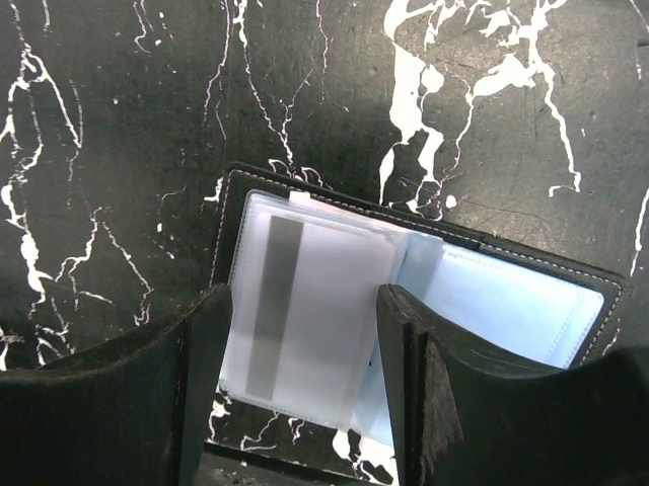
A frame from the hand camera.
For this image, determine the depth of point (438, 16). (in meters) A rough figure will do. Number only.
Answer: 0.13
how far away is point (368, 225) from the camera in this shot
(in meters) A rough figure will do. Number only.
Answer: 0.15
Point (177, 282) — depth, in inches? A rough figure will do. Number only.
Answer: 7
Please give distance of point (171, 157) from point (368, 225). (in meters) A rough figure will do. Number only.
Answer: 0.08
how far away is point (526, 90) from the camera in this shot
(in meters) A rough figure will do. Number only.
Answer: 0.13
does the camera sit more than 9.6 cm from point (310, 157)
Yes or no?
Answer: yes
